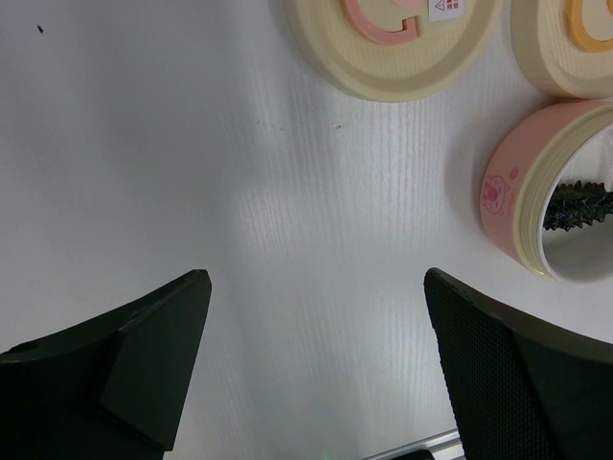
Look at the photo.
How far do you reckon point column 40, row 240 is from point column 531, row 393?
[1] 23.3 centimetres
[2] 43.4 centimetres
Answer: [1] 23.3 centimetres
Need the closer of point column 332, row 34 and point column 93, row 277 to the camera.
[1] point column 332, row 34
[2] point column 93, row 277
Answer: [1] point column 332, row 34
Along the viewing direction, how far away is point column 40, row 240?
[1] 43.1 centimetres
[2] 20.3 centimetres
Answer: [2] 20.3 centimetres
Depth-wise, point column 531, row 393 or point column 288, row 208: which comes first?
[1] point column 288, row 208
[2] point column 531, row 393
Answer: [2] point column 531, row 393
Roughly how far is point column 126, row 175 from point column 288, row 208 in the actual scene?
[1] 3.1 centimetres
[2] 9.2 centimetres
[3] 1.8 centimetres
[4] 5.4 centimetres
Answer: [2] 9.2 centimetres
